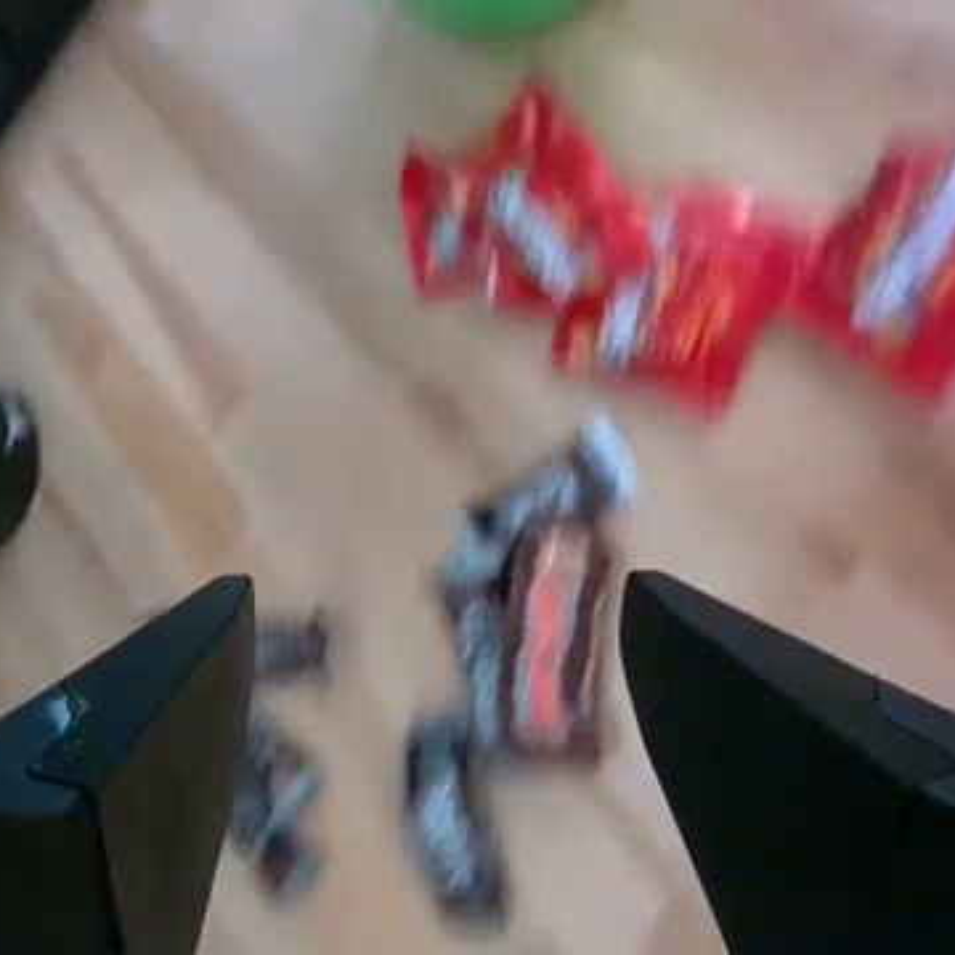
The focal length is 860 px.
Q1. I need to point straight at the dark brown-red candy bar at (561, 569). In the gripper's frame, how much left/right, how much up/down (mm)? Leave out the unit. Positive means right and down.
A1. [+55, +88]

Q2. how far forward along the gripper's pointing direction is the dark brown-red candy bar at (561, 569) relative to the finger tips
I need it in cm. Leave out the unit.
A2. 18.6

